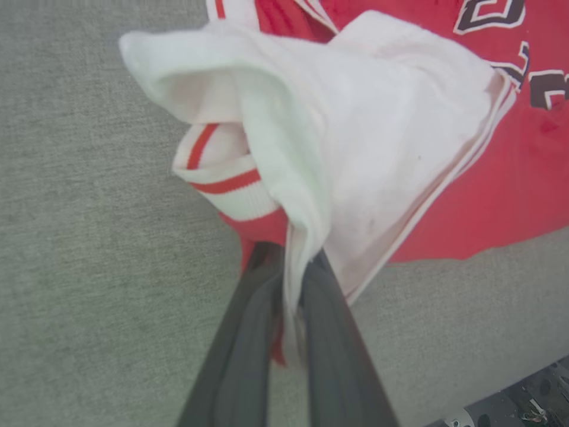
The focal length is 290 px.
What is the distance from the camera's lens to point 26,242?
0.12 meters

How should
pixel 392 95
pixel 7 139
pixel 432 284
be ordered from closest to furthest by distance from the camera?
pixel 392 95 → pixel 7 139 → pixel 432 284

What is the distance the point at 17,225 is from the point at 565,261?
12.32 inches

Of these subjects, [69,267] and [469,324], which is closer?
[69,267]

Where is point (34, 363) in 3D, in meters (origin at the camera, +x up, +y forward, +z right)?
(-0.063, 0.125, -0.106)

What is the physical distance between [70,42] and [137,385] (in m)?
0.16

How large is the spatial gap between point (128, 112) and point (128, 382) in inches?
4.78

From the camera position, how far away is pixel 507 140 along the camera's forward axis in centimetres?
15.9

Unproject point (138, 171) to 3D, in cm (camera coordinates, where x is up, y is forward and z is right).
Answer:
(1.9, 13.3, -6.5)

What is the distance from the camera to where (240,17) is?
0.14 metres

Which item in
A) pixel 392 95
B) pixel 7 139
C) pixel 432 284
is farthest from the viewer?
pixel 432 284

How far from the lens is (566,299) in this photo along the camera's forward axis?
0.619 ft

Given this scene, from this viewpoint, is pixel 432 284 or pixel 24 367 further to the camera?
pixel 432 284

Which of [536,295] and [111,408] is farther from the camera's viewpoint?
[536,295]

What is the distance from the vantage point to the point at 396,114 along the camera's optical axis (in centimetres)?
10.6

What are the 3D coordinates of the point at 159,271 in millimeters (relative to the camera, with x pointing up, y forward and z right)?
(-26, 133, -56)

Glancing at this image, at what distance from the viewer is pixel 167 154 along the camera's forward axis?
5.34 inches

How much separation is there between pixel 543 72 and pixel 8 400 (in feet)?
1.12

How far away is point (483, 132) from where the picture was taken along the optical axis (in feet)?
0.38

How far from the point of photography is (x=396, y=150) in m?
0.11

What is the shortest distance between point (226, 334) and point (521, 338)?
0.712ft

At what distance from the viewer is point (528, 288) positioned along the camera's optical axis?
0.18 meters

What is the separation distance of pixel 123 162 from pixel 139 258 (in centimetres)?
4.3
